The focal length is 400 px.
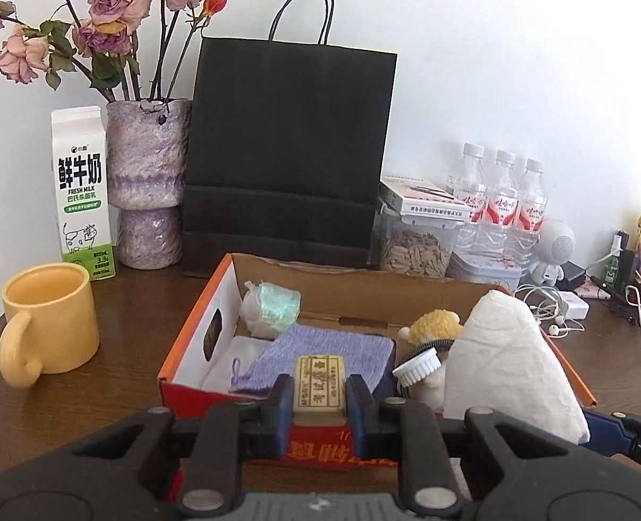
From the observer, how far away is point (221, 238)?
0.529 meters

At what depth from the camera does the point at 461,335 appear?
0.176 m

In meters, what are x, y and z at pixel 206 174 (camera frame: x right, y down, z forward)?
(-0.149, -0.114, 0.499)

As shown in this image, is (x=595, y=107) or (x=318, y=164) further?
(x=595, y=107)

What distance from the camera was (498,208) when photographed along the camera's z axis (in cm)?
59.6

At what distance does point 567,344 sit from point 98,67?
0.746 m

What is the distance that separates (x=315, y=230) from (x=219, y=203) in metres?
0.134

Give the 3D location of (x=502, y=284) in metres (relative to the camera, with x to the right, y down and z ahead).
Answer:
(0.273, 0.033, 0.551)

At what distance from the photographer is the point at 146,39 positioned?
50.5cm

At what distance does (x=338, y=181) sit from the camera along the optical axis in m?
0.508

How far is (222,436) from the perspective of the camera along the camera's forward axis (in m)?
0.079

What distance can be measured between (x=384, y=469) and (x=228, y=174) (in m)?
0.395

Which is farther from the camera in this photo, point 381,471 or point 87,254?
point 87,254

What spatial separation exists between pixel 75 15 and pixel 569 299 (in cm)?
84.4

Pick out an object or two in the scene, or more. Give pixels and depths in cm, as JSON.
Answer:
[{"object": "small tan block", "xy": [319, 387], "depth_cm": 12.8}]

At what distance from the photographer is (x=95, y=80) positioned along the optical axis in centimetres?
42.3

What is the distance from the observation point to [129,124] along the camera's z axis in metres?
0.449
